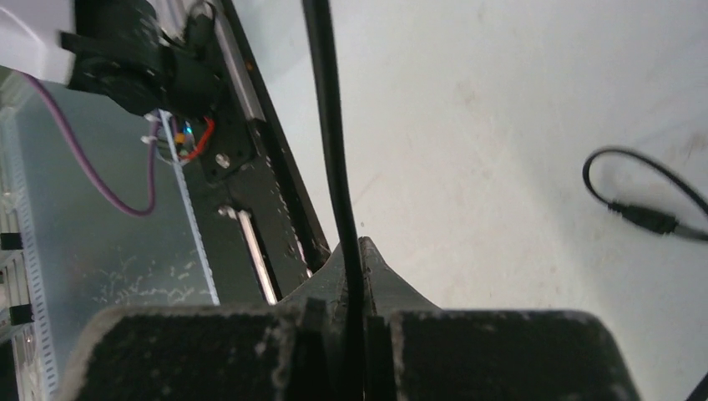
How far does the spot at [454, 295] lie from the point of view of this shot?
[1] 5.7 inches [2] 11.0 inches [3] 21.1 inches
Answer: [2] 11.0 inches
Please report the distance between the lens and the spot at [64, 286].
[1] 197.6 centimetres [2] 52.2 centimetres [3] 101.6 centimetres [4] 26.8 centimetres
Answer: [2] 52.2 centimetres
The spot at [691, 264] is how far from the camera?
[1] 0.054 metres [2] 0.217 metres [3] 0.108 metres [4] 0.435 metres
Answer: [2] 0.217 metres
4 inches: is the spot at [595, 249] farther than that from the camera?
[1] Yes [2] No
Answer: [1] Yes
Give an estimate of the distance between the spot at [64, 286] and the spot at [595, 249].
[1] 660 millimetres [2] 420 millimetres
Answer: [1] 660 millimetres
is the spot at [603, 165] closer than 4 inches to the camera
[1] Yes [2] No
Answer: [2] No
